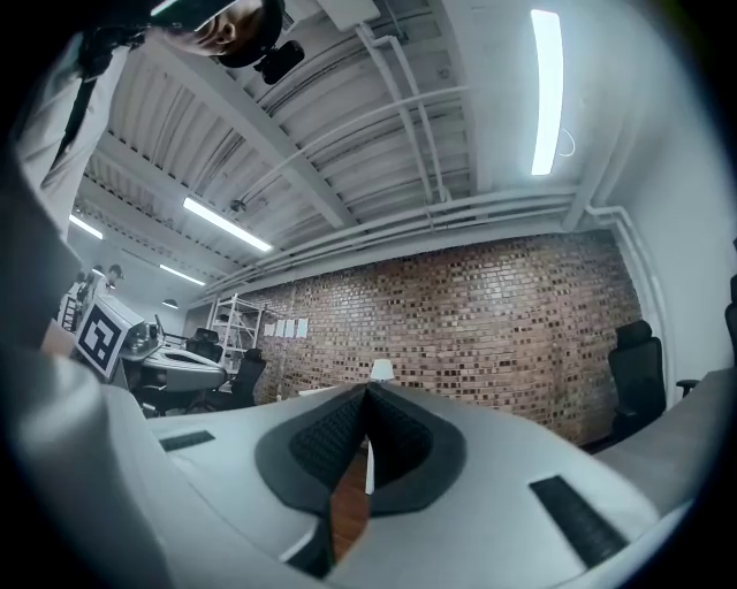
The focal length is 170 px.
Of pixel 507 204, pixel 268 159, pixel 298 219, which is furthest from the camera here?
pixel 298 219

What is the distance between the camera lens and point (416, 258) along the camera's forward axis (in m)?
2.005

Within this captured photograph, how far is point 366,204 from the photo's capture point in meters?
1.997

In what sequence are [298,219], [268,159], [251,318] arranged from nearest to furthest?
[268,159] < [298,219] < [251,318]

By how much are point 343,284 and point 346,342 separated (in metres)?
0.773

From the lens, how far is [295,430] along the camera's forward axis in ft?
0.218

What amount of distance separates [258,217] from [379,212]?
5.649 ft

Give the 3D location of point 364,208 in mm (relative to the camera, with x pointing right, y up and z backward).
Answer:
(-54, 1054, -2063)

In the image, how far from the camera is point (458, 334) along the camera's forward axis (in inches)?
60.37

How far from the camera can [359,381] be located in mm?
1779

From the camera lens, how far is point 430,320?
170.0 cm

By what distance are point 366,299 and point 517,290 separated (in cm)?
165.0

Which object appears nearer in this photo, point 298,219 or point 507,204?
point 507,204

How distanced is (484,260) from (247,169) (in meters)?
2.754

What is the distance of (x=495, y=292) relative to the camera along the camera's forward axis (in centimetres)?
149.0

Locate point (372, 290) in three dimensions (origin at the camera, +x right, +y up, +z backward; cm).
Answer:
(4.6, 1.9, -211.1)

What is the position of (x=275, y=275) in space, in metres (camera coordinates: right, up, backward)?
(-1.805, 0.320, -3.119)

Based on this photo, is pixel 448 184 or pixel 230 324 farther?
pixel 230 324

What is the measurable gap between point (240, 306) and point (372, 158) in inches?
125.19

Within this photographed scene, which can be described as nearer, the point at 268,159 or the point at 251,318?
the point at 268,159

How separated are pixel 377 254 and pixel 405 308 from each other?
830mm

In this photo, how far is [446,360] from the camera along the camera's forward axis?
1500 millimetres

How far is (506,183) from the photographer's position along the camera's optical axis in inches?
57.43
